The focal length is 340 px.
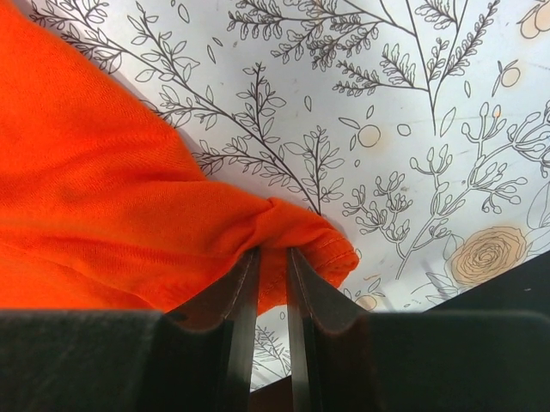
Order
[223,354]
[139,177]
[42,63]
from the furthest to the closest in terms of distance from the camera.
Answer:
[139,177] → [42,63] → [223,354]

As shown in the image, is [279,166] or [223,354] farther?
[279,166]

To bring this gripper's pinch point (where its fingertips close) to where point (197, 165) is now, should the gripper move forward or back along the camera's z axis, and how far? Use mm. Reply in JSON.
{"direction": "back", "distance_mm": 19}

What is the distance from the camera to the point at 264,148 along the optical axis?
5.16 inches

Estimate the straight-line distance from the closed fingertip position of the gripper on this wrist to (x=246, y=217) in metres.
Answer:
0.022

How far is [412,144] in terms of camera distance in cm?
13.5

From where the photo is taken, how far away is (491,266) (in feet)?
0.569

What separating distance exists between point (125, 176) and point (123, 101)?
0.089 feet

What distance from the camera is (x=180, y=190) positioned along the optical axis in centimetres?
12.9

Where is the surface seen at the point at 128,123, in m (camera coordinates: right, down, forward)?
(-0.052, -0.031, 0.119)

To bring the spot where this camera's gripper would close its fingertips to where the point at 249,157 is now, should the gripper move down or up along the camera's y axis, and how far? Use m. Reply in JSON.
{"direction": "up", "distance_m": 0.040}

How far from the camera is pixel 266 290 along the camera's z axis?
0.162 metres

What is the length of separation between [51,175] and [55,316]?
111 millimetres

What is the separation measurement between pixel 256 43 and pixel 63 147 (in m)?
0.078

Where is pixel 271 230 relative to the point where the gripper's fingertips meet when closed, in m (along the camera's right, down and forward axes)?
(0.000, -0.010, -0.008)

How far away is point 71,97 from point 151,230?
54mm

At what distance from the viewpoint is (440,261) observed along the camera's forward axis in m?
0.169

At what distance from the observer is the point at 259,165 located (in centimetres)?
13.5

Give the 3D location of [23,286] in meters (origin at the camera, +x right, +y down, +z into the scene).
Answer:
(-0.113, 0.034, 0.149)

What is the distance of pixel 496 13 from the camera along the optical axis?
0.367 feet

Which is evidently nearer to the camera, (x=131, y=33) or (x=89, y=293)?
(x=131, y=33)

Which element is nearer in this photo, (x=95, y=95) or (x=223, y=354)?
(x=223, y=354)

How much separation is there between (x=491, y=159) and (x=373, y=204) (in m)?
0.052

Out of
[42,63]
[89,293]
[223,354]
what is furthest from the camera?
[89,293]

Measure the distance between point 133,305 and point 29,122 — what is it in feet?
0.288

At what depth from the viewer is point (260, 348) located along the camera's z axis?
0.637 ft

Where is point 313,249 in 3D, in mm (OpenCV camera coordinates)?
(17, 18, 151)
